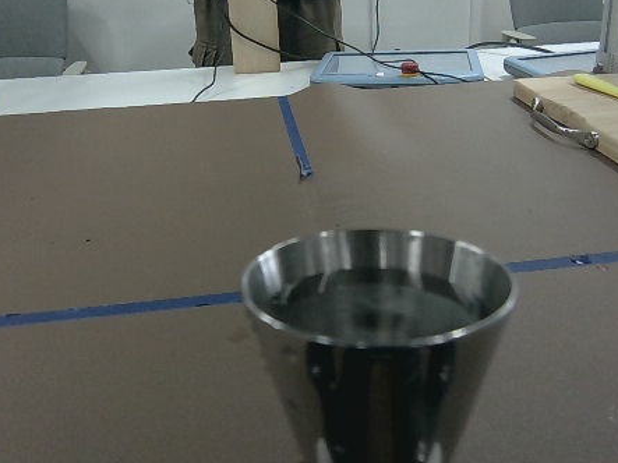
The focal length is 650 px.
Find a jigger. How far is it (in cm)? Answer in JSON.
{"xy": [380, 324], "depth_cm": 20.4}
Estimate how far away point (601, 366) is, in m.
0.273
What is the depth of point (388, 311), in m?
0.207
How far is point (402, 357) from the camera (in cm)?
15.5
